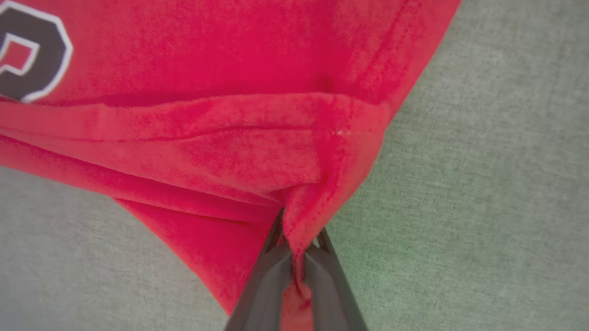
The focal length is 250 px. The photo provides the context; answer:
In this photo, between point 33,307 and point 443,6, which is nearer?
point 443,6

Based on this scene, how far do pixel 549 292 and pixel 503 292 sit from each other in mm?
21

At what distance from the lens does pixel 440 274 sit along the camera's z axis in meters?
0.106

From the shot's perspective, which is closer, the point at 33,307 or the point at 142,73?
the point at 142,73

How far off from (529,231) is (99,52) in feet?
0.633

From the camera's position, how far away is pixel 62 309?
0.136m

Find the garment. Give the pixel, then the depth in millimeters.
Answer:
[225,151], 93 millimeters

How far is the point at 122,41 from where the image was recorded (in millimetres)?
96

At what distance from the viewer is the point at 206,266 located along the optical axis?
0.103 meters

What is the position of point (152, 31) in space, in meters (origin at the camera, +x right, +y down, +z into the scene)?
(-0.055, -0.052, 0.094)

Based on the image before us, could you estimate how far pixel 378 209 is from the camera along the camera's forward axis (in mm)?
104

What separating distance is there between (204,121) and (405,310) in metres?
0.121

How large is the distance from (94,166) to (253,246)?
0.253 feet

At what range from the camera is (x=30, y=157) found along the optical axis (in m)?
0.108

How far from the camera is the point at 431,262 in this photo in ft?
0.347

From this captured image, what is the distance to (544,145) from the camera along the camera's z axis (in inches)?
3.72

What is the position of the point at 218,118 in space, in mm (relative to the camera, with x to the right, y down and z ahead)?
(-28, -17, 92)
